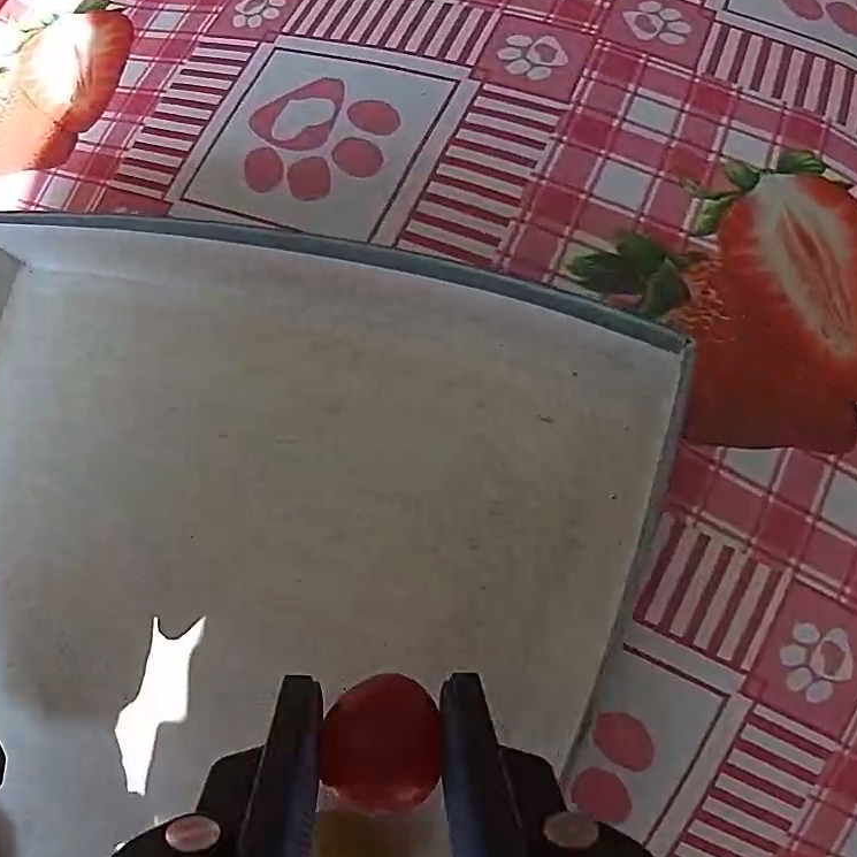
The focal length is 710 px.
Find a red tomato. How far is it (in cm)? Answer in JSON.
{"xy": [383, 734], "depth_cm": 11.0}
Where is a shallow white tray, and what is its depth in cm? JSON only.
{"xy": [345, 459], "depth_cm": 16.9}
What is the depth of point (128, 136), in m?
0.203
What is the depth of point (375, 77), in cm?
18.0
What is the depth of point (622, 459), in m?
0.151
